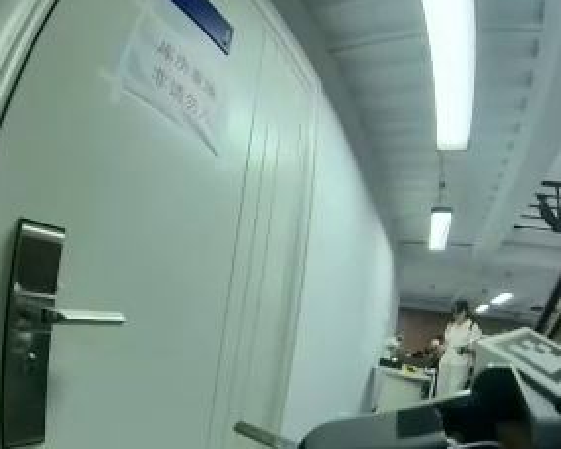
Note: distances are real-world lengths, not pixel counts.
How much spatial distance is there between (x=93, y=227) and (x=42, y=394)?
27.0 centimetres

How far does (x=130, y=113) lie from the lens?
507 millimetres

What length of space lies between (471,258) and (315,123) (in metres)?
3.899

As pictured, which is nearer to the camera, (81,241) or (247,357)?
(81,241)

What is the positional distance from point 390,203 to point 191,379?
323.3 cm

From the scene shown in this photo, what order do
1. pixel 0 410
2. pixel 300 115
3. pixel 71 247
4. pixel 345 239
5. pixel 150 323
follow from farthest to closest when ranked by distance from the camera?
pixel 345 239
pixel 300 115
pixel 150 323
pixel 71 247
pixel 0 410

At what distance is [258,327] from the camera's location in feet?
2.760

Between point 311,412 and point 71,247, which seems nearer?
point 71,247

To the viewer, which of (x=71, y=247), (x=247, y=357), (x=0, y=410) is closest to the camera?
(x=0, y=410)

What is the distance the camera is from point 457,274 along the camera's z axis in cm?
439.6

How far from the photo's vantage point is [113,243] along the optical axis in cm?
44.6

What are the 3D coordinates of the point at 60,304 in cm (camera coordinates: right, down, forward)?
(-31.7, 9.7, 34.6)

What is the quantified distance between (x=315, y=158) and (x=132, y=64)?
0.837 metres

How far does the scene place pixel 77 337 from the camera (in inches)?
14.14

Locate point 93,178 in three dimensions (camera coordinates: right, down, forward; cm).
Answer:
(-28.7, -9.0, 42.8)

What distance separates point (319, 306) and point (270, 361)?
499mm

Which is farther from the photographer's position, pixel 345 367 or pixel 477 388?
pixel 345 367

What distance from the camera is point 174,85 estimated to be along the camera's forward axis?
60.9 cm

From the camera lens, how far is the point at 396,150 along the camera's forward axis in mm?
2538

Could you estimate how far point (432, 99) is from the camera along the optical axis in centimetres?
194.2

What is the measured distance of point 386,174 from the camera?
113.88 inches

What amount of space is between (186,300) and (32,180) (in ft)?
1.211

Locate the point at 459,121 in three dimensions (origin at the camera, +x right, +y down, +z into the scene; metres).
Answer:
(0.997, -0.619, 1.670)
